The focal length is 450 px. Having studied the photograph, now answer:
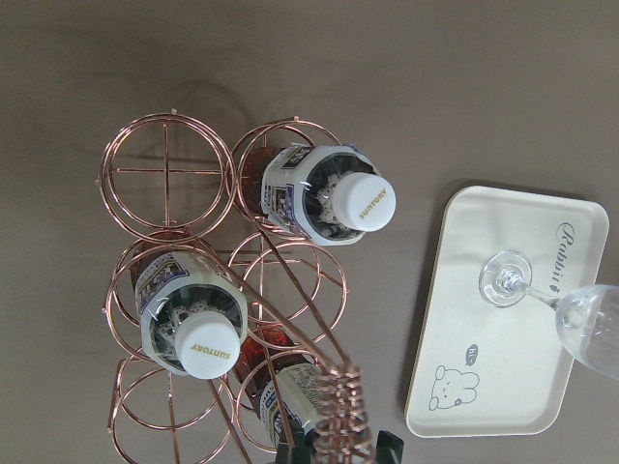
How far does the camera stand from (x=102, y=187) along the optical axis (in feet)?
1.321

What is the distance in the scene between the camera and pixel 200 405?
47.9cm

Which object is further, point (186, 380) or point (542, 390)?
point (542, 390)

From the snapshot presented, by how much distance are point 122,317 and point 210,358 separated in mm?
228

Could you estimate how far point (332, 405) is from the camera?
7.38 inches

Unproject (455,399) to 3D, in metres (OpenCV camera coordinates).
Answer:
(0.179, 0.203, 0.554)

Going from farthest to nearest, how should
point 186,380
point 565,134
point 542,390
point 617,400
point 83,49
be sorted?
1. point 617,400
2. point 542,390
3. point 565,134
4. point 186,380
5. point 83,49

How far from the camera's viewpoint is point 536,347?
56.7cm

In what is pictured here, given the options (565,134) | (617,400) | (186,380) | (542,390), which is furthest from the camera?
(617,400)

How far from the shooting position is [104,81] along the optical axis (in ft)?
1.286

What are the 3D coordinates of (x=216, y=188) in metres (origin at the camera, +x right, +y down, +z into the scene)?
(-0.090, -0.044, 0.434)

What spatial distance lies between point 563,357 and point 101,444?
55.8 cm

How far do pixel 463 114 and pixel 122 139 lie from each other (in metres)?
0.342

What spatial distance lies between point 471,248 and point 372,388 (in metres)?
0.197

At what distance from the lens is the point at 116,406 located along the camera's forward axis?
0.455 meters

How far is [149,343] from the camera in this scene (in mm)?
274

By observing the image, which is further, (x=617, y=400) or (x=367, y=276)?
(x=617, y=400)

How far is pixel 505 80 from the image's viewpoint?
48.1 cm

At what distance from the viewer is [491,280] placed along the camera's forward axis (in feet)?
1.726

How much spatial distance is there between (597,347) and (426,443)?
0.268 metres

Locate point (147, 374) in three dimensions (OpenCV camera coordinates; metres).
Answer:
(-0.165, 0.142, 0.457)

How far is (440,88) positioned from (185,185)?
0.277m
